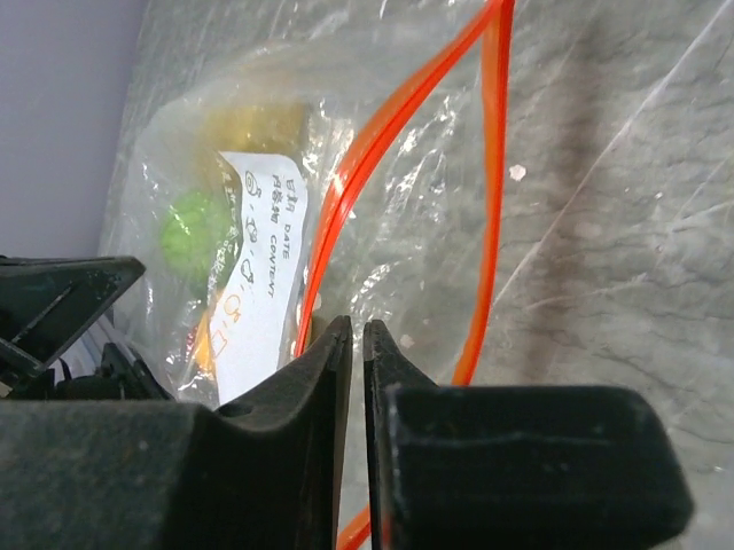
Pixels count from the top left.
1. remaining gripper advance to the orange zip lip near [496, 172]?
about 7.8 cm
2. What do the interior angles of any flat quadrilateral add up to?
They add up to 360 degrees.
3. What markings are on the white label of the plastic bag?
The label has printed writing, including the words DATE and CONTENT, along with small line drawings.
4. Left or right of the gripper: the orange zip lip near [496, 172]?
right
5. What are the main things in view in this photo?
A clear zip bag with colourful items inside, a black gripper and a grey surface
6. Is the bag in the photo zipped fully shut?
No, it is open
